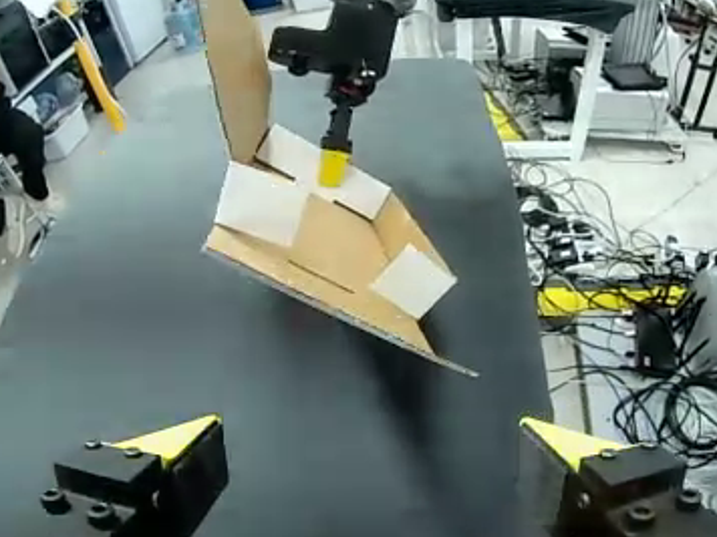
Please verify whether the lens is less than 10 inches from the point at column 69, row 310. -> No.
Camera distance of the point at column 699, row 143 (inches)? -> Around 64.1 inches.
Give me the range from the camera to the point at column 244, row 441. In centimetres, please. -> Around 31.8 centimetres.
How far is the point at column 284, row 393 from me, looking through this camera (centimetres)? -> Around 34.2 centimetres.
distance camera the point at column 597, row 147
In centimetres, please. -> Around 166.3 centimetres.
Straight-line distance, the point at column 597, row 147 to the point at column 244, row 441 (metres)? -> Around 1.916 metres.
